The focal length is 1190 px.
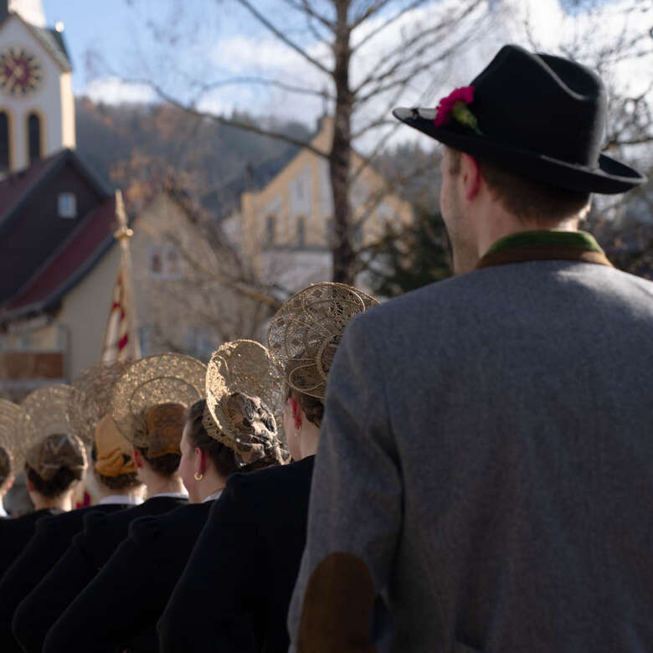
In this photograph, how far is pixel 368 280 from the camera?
22641mm

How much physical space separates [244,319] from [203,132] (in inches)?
256

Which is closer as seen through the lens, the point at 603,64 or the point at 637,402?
the point at 637,402

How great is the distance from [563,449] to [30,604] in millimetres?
2663

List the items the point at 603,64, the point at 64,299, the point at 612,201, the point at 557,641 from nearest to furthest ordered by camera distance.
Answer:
the point at 557,641 < the point at 603,64 < the point at 612,201 < the point at 64,299

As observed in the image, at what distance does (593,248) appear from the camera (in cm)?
204

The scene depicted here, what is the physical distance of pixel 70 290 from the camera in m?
34.5

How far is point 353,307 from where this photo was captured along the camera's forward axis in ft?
11.0

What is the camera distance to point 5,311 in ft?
113

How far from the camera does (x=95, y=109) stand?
23.1 m

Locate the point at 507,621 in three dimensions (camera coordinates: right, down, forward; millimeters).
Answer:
(283, 461, 1856)

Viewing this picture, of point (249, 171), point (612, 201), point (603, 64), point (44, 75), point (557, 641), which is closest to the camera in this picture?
point (557, 641)

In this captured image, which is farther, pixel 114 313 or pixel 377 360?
pixel 114 313

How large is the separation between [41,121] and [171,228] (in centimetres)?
3257

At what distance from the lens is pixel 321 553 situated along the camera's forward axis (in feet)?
6.23

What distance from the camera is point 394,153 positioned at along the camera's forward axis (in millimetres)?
14055

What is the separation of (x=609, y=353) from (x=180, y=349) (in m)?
20.9

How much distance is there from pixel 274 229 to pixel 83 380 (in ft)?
56.1

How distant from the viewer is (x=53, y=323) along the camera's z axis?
3475cm

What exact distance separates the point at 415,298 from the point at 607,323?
32cm

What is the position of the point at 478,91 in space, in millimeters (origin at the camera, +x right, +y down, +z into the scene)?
(270, -418, 2113)

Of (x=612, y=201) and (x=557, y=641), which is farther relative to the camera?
(x=612, y=201)

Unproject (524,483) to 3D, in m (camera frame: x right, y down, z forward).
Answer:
(0.31, 0.24, 1.85)
